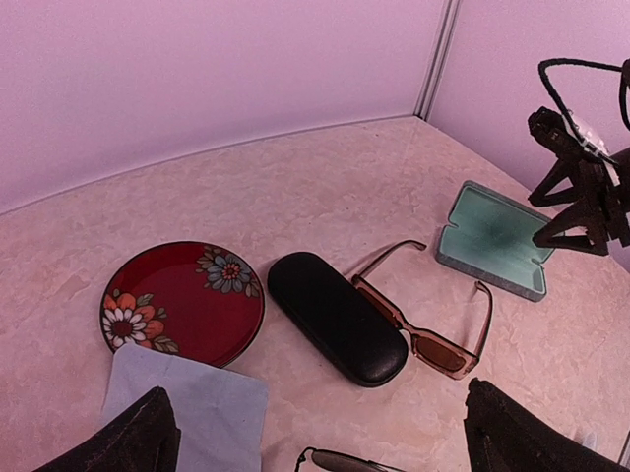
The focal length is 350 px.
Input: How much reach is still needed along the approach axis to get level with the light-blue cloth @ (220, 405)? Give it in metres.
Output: 0.105
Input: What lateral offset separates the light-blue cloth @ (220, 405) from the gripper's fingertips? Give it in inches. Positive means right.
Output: -3.1
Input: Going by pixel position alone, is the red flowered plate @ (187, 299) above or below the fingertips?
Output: above
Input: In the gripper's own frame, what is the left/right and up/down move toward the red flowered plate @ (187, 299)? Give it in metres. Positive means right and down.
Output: [-0.126, 0.109]
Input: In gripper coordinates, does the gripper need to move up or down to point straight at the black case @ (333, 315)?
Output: down
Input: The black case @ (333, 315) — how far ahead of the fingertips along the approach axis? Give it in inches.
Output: 7.1
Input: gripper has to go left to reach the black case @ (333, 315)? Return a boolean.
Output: false
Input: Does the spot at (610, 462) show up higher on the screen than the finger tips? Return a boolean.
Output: false
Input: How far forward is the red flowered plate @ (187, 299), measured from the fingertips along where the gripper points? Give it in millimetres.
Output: 199
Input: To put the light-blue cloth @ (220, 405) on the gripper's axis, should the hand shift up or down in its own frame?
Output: down
